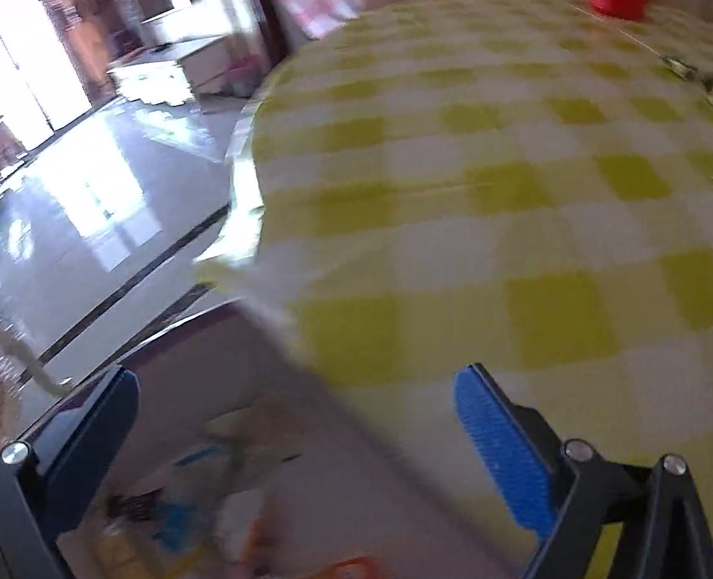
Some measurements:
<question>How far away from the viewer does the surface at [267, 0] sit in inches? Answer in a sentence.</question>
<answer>The camera sees the surface at [267, 0] at a depth of 81 in.</answer>
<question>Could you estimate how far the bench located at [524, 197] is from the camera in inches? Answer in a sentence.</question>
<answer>The depth at the bench located at [524, 197] is 10 in.</answer>
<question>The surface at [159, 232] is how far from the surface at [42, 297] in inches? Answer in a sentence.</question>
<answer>Taking depth into account, the surface at [42, 297] and the surface at [159, 232] are 31 in apart.</answer>
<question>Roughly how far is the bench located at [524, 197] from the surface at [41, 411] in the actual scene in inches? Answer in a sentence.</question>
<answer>The real-world distance between the bench located at [524, 197] and the surface at [41, 411] is approximately 66 in.</answer>
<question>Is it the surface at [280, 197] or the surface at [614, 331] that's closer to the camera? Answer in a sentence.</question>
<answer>Between the surface at [280, 197] and the surface at [614, 331], the lens is nearest to the surface at [614, 331].</answer>
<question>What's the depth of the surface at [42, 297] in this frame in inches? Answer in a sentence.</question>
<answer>Looking through the camera, the surface at [42, 297] is about 63 in away.</answer>
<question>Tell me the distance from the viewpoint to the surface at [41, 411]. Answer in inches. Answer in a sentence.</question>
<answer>The picture puts the surface at [41, 411] at a depth of 44 in.</answer>
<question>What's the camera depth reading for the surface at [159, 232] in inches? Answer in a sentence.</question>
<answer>The depth of the surface at [159, 232] is 68 in.</answer>
